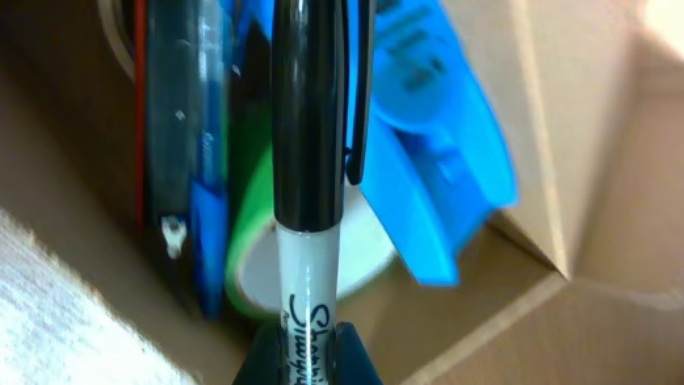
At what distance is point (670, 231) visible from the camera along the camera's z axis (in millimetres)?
181

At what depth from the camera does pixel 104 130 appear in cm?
17.2

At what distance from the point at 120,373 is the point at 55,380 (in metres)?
0.03

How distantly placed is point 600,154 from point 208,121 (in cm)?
16.9

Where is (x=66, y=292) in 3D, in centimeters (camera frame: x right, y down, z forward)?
(-13.6, 4.9, 20.0)

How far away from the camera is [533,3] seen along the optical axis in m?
0.12

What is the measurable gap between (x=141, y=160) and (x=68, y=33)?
6.5 centimetres

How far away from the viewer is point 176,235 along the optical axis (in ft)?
0.47

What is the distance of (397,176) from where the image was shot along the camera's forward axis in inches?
5.05

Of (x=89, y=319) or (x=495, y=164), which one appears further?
(x=89, y=319)

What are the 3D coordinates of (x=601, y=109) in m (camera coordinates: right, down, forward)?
(0.111, -0.035, 0.189)

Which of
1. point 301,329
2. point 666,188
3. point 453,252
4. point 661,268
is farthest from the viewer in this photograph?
point 666,188

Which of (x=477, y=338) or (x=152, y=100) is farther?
(x=477, y=338)

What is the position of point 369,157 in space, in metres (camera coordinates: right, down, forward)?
(0.008, -0.011, 0.129)

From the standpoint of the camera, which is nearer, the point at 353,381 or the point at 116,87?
the point at 353,381

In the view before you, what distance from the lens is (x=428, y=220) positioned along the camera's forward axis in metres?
0.13

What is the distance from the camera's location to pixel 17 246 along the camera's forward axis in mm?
182

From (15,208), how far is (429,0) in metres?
0.13

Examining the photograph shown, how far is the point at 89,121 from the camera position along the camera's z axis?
16.8 centimetres

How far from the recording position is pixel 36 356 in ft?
0.68

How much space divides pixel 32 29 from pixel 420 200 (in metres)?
0.15

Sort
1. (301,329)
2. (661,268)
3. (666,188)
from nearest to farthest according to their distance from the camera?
(301,329) < (661,268) < (666,188)
